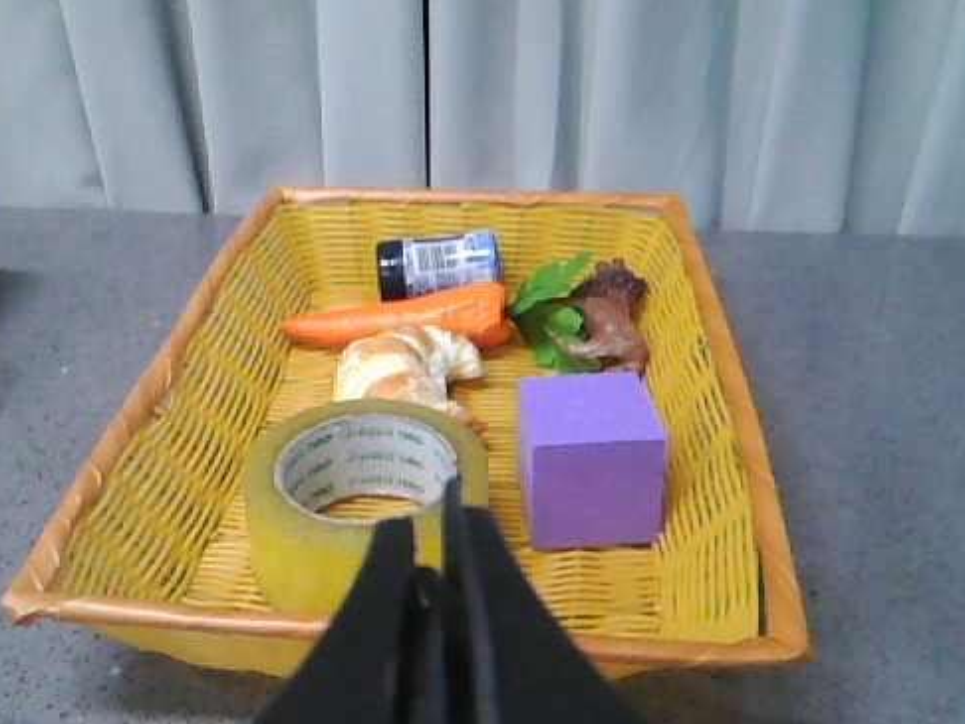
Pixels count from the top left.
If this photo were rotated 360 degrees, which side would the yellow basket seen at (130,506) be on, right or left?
left
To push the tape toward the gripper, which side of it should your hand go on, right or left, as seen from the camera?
left
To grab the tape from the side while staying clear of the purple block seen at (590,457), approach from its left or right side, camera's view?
left
